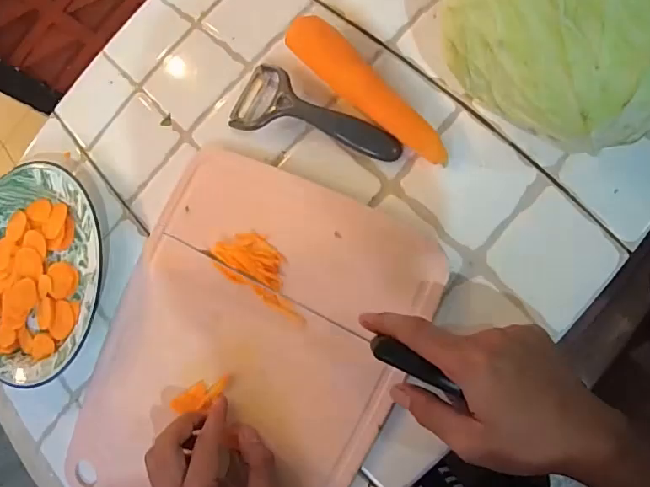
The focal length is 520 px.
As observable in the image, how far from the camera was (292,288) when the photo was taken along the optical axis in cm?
37.8

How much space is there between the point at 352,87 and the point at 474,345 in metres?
0.211

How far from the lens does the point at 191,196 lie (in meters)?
0.415

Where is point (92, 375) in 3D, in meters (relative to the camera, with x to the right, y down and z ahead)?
(-0.206, 0.117, 0.418)

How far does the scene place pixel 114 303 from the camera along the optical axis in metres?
0.424

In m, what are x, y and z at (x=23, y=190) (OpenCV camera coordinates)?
(-0.301, -0.054, 0.456)

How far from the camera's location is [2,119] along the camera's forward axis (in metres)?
1.829

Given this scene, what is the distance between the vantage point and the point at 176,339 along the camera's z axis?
1.298ft

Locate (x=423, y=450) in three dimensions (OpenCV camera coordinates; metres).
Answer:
(0.073, 0.152, 0.357)

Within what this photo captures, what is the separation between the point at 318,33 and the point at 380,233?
0.547ft

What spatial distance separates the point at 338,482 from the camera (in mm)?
352

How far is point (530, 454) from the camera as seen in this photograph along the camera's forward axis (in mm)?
258

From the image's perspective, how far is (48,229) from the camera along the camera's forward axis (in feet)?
1.471

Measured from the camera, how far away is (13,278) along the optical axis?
17.53 inches

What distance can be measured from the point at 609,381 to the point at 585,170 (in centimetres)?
105.4
